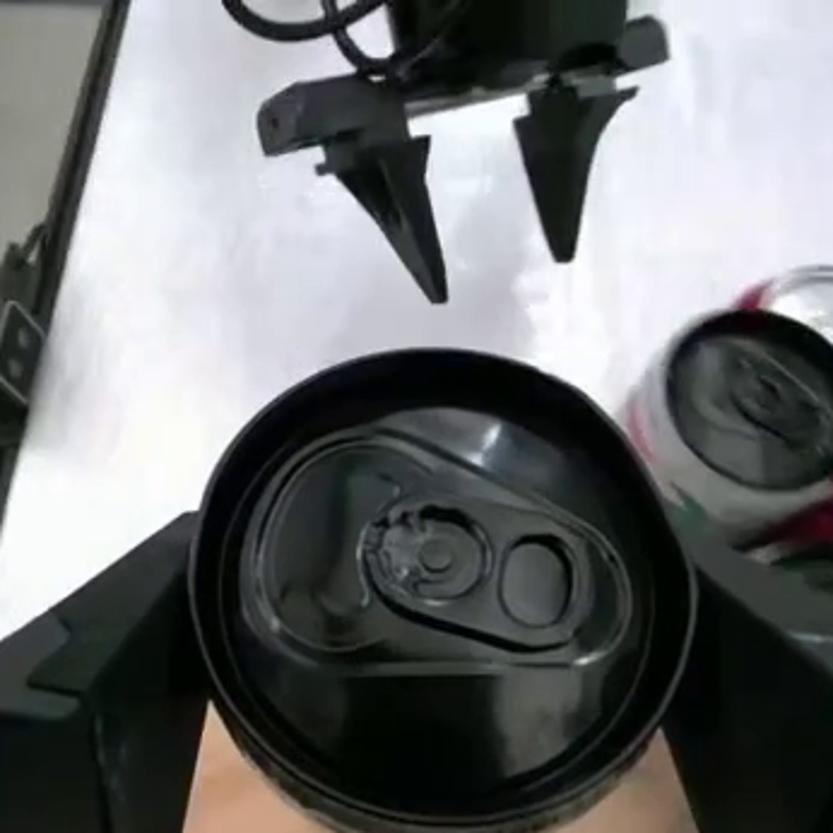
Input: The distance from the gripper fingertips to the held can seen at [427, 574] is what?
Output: 18 millimeters
